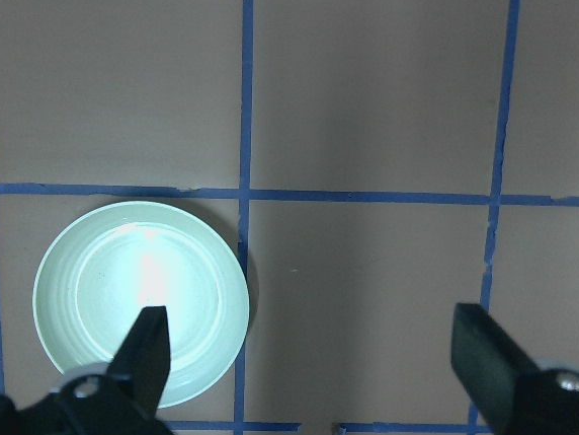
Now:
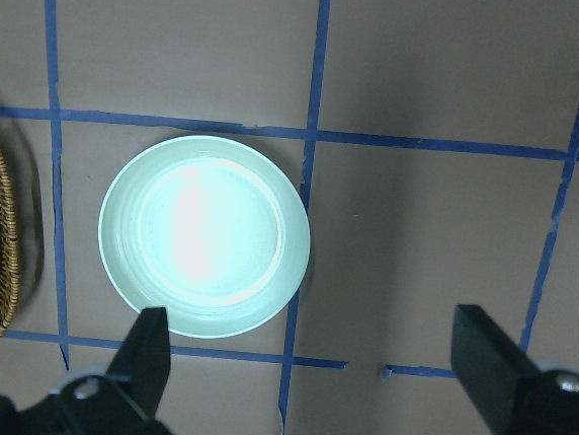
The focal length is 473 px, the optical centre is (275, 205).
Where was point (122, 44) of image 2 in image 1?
[55, 117]
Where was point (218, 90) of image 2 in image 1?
[150, 156]
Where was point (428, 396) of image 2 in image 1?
out of view
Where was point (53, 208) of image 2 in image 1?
out of view
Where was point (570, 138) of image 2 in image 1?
[491, 183]
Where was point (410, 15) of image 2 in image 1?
[328, 78]
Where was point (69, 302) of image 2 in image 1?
[7, 380]
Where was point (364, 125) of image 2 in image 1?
[295, 182]
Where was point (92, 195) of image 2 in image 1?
[28, 266]
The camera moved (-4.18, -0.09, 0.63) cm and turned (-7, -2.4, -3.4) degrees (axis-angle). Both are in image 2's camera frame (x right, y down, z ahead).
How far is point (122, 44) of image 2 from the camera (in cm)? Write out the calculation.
In image 1: (55, 117)
Lens distortion: small
Corrected for the turn = (55, 117) rotated by (7, 2.4, 3.4) degrees = (79, 45)
Shift in x = 79 − 122 = -43 px
Pixels from centre = 79 − 275 = -196 px
Depth = (focal length × move right − pixels from centre × move ahead) / shift = (473 × (-4.18) − (-196) × 0.63) / (-43) = (-1977.14 − (-123.48)) / (-43) = -1853.66 / (-43) = 43.1 cm
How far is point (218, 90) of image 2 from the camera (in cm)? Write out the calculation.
In image 1: (150, 156)
Lens distortion: small
Corrected for the turn = (150, 156) rotated by (7, 2.4, 3.4) degrees = (173, 90)
Shift in x = 173 − 218 = -45 px
Pixels from centre = 173 − 275 = -102 px
Depth = (focal length × move right − pixels from centre × move ahead) / shift = (473 × (-4.18) − (-102) × 0.63) / (-45) = (-1977.14 − (-64.26)) / (-45) = -1912.88 / (-45) = 42.5 cm
